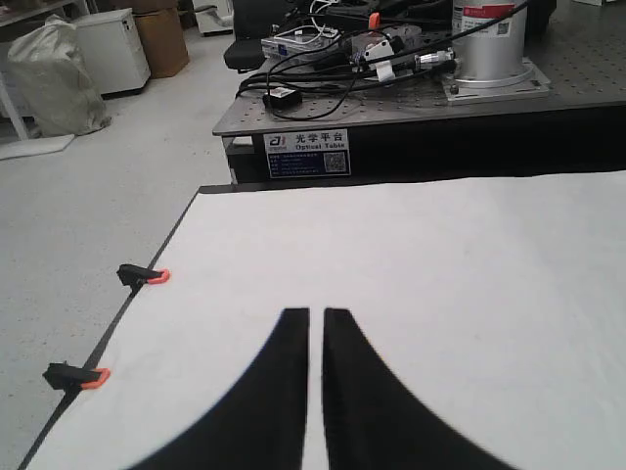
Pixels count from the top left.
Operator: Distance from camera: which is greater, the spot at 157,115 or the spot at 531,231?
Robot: the spot at 157,115
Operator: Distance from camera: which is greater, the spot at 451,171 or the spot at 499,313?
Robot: the spot at 451,171
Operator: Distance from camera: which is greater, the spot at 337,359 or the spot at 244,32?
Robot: the spot at 244,32
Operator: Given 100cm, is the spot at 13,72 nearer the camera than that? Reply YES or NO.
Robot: NO
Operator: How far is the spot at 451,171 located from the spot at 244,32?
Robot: 202.3cm
